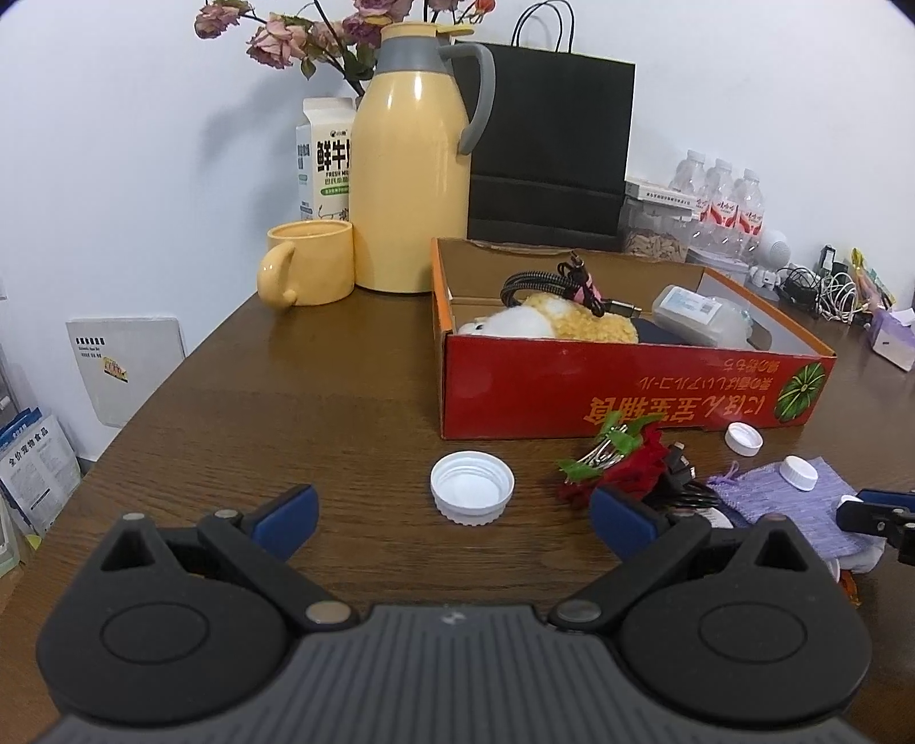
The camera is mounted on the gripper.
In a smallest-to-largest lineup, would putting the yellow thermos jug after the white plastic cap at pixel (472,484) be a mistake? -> no
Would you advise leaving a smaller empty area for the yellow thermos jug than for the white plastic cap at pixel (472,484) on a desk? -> no
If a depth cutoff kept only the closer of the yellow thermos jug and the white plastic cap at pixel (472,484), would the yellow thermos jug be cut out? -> yes
